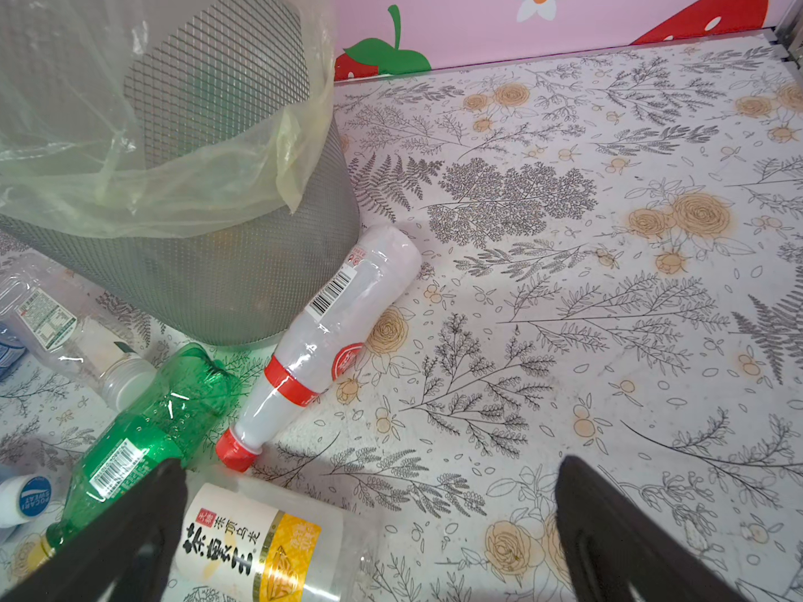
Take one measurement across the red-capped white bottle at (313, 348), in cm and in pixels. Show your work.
Physical span ≈ 5.3 cm
Endpoints: (288, 328), (344, 373)
Apparent span = √((344 - 288)² + (373 - 328)²) = 72 px
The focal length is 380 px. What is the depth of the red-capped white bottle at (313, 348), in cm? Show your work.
Depth = focal length × physical span / apparent span = 380 × 5.3 / 72 = 28.0 cm
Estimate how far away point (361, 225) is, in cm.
39.2
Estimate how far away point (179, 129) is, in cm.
15.4
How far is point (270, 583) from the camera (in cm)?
20.6
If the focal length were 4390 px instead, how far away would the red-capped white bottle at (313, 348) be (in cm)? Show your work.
Depth = focal length × physical span / apparent span = 4390 × 5.3 / 72 = 323.2 cm
